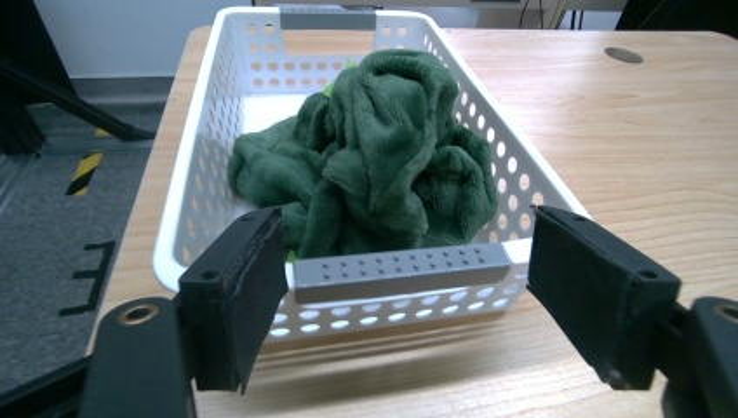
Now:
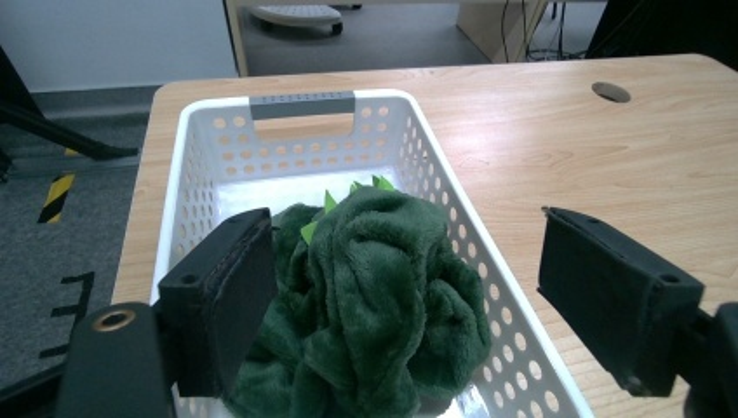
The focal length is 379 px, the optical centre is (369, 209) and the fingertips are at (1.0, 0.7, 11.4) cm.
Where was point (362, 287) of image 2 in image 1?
[378, 105]
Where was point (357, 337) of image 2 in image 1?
[372, 141]
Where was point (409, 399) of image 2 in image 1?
[418, 210]
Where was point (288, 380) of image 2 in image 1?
[305, 211]
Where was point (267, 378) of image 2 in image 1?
[286, 208]
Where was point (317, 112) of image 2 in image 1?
[341, 27]
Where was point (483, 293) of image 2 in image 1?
[490, 156]
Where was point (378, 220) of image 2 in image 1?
[395, 56]
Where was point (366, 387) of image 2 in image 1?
[378, 185]
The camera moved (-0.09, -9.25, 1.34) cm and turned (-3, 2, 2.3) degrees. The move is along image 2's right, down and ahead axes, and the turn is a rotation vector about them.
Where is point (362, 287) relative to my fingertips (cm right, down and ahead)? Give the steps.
Match in image 1: (378, 105)
Lens distortion: small
Without the rotation = (378, 105) rotated by (3, -2, -2.3) degrees = (360, 83)
Disparity in y = 83 − 287 = -204 px
Pixels from centre = 83 − 209 = -126 px
Depth = (focal length × move down − pixels from centre × move ahead) ÷ disparity = (379 × (-9.25) − (-126) × 1.34) ÷ (-204) = (-3505.75 − (-168.84)) ÷ (-204) = -3336.91 ÷ (-204) = 16.4 cm
Right of the camera = (x − centre x) × depth ÷ focal length = (362 − 369) × 16.4 ÷ 379 = -0.3 cm
Down from the camera = (y − centre y) × depth ÷ focal length = (287 − 209) × 16.4 ÷ 379 = 3.4 cm
Offset = (right, down, depth) − fingertips = (-0.3, 3.4, 16.4) − (1.0, 0.7, 11.4) = (-1.3, 2.7, 5.0) cm
Between the fingers? no
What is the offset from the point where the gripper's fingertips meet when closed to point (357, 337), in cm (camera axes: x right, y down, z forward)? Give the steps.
Match in image 1: (372, 141)
Lens distortion: small
Without the rotation = (372, 141) rotated by (3, -2, -2.3) degrees = (356, 120)
Disparity in y = 120 − 337 = -217 px
Pixels from centre = 120 − 209 = -89 px
Depth = (focal length × move down − pixels from centre × move ahead) ÷ disparity = (379 × (-9.25) − (-89) × 1.34) ÷ (-217) = (-3505.75 − (-119.26)) ÷ (-217) = -3386.49 ÷ (-217) = 15.6 cm
Right of the camera = (x − centre x) × depth ÷ focal length = (357 − 369) × 15.6 ÷ 379 = -0.5 cm
Down from the camera = (y − centre y) × depth ÷ focal length = (337 − 209) × 15.6 ÷ 379 = 5.3 cm
Offset = (right, down, depth) − fingertips = (-0.5, 5.3, 15.6) − (1.0, 0.7, 11.4) = (-1.5, 4.6, 4.2) cm
Between the fingers? no
